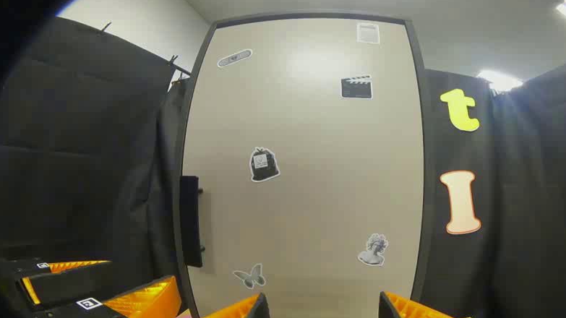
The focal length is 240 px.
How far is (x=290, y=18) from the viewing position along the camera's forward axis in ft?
1.199

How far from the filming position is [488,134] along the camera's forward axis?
2.425ft

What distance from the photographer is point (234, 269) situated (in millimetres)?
315

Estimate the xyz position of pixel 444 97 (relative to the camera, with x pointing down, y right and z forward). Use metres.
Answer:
(-0.415, 0.825, 0.969)

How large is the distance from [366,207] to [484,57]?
257.4cm

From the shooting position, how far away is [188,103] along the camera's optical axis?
37.4cm

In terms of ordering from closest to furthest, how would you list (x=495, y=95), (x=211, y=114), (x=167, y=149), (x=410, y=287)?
1. (x=410, y=287)
2. (x=211, y=114)
3. (x=495, y=95)
4. (x=167, y=149)

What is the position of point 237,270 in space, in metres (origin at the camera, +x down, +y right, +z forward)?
(0.190, -0.077, 0.314)

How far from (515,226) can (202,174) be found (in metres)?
1.045

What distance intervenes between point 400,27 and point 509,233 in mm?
912

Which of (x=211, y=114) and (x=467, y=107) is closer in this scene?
(x=211, y=114)

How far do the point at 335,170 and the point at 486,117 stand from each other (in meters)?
1.011

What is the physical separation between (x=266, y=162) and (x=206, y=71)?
0.744 feet

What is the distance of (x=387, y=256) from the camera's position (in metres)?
0.270

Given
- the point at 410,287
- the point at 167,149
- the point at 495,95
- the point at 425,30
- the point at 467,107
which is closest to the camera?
the point at 410,287

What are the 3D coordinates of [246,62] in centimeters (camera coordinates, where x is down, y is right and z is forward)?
(-18.8, -6.7, 36.3)

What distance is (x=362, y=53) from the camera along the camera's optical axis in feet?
1.061

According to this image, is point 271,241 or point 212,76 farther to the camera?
point 212,76

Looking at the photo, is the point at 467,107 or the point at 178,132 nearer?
the point at 178,132

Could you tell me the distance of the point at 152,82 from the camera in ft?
3.902

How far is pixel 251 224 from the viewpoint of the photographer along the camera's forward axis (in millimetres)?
319

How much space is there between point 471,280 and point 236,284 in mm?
991

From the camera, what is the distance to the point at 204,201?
33.9cm
